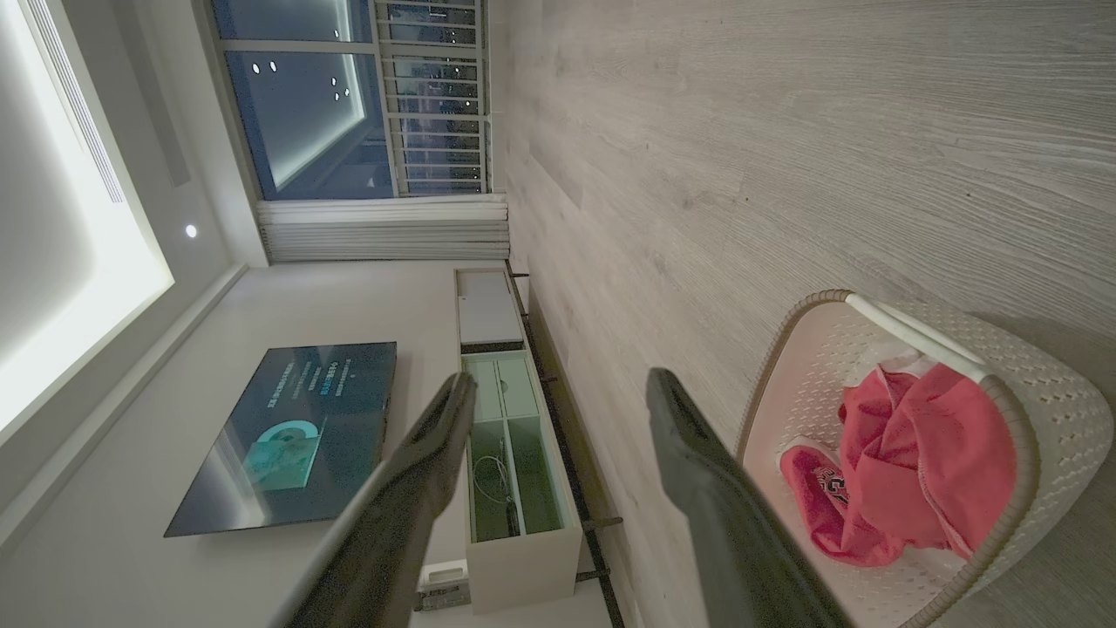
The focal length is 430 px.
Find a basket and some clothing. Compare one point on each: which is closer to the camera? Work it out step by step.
Basket: at (904, 581), depth ≈ 41.5 cm
Clothing: at (924, 465), depth ≈ 33.2 cm
Compare the depths: 33.2 < 41.5
Answer: clothing
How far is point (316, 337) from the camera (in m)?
2.92
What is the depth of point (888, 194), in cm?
48.0
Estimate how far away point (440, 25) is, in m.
3.56
